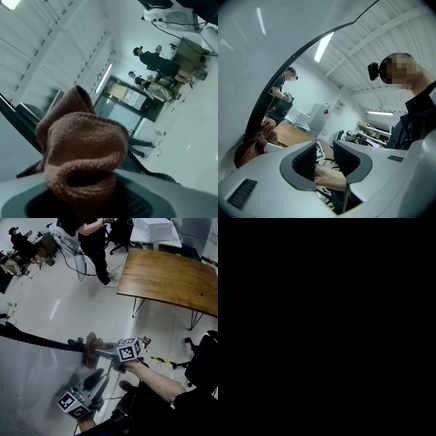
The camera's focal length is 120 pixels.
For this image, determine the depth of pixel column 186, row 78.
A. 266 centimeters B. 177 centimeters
A

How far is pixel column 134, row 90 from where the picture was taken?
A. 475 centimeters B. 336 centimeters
A

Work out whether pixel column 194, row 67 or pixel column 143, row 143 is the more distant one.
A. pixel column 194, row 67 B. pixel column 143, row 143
B

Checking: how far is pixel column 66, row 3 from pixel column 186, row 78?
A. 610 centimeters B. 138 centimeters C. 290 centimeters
C

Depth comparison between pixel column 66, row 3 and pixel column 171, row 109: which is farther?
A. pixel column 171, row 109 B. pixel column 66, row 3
A

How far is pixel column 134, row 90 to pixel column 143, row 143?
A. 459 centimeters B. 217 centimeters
B

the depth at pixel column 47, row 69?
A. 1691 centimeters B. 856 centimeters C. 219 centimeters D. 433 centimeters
C

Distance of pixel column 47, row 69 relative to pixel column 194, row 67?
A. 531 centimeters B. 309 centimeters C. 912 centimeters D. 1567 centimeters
B

